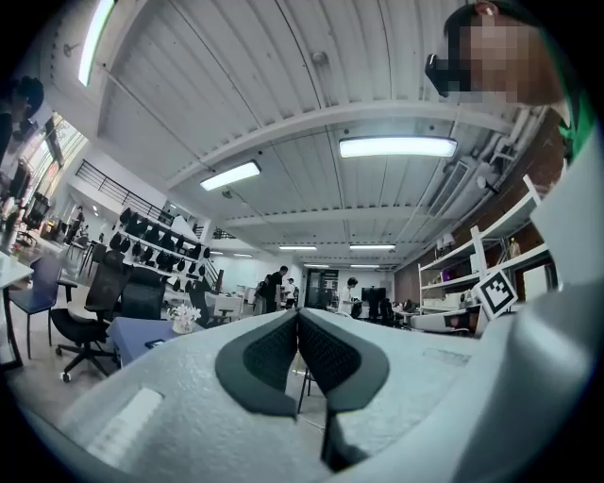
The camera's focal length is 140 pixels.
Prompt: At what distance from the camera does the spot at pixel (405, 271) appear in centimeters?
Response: 478

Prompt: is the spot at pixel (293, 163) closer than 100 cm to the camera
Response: nope

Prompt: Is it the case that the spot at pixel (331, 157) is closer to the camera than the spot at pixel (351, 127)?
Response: nope

